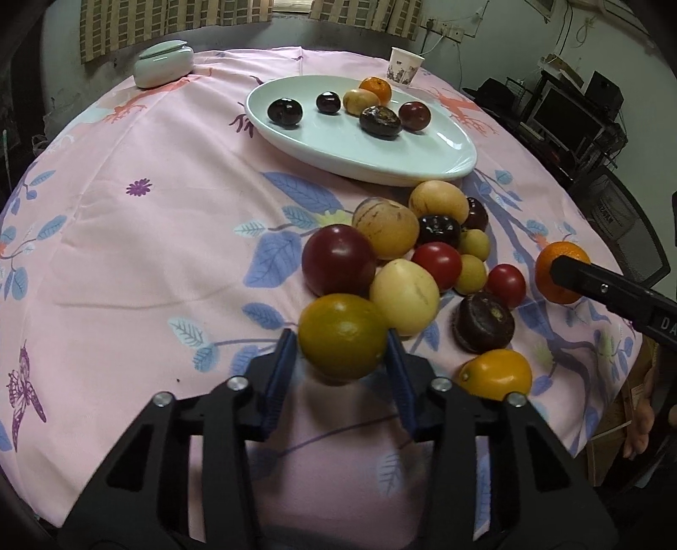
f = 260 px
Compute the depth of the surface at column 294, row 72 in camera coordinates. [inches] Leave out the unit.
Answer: 15.7
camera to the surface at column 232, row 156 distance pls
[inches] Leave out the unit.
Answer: 7.9
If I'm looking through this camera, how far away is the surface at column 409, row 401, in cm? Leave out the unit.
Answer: 7.4
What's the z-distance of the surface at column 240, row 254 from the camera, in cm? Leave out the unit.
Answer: 14.9
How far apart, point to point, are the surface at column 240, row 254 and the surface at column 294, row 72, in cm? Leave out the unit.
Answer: 45.2
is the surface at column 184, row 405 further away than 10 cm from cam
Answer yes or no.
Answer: No.
